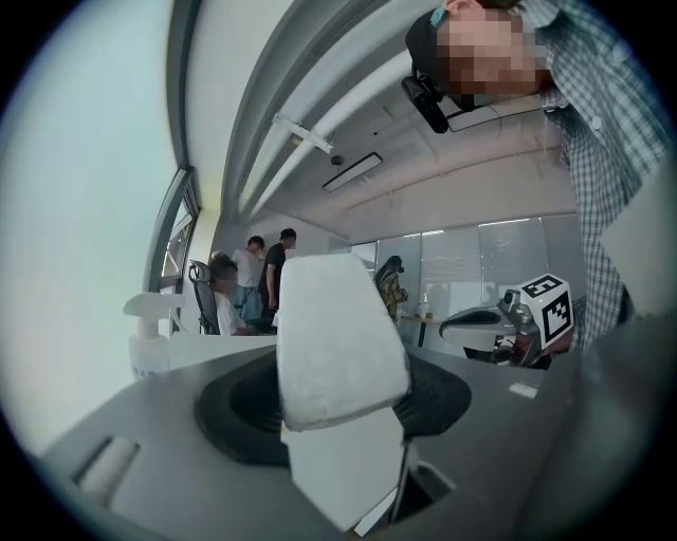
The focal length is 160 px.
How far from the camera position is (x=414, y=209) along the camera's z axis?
3.20 metres

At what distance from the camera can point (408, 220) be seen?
3.28 metres

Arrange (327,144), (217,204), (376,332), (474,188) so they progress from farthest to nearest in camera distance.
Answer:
(474,188)
(217,204)
(327,144)
(376,332)

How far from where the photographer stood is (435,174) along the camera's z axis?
8.961 ft

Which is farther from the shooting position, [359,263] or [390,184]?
[390,184]

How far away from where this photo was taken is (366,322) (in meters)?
0.08

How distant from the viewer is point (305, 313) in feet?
0.27

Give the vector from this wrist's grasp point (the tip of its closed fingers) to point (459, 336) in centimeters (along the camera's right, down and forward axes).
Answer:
(15.5, 3.7, 6.5)

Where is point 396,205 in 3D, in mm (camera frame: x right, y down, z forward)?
(1385, -1534, 3564)

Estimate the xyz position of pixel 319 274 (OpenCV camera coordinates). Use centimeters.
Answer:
(-1.2, 0.3, 10.0)

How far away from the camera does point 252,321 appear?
119.3cm

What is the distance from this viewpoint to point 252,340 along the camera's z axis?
0.68 meters

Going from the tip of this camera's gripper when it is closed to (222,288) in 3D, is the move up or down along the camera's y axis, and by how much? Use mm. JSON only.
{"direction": "down", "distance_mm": 106}

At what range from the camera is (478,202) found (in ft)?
7.17

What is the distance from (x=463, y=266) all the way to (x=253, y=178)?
330.6cm

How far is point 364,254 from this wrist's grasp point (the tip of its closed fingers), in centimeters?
423.3

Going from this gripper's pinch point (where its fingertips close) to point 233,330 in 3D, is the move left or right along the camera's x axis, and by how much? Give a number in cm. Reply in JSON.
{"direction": "left", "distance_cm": 80.7}

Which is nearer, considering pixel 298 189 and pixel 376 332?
pixel 376 332

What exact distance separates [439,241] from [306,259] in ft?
11.05

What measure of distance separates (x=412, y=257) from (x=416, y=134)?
2.28 m

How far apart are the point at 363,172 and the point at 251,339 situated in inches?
101.96

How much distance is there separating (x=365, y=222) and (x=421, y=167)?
1998mm

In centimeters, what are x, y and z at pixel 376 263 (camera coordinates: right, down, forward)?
(93.4, -13.7, 390.0)

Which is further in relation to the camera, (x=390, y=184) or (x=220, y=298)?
(x=390, y=184)

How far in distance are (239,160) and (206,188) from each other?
1.336 ft

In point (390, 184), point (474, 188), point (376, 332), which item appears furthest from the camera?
point (390, 184)

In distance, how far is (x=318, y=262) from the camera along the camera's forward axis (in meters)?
0.11
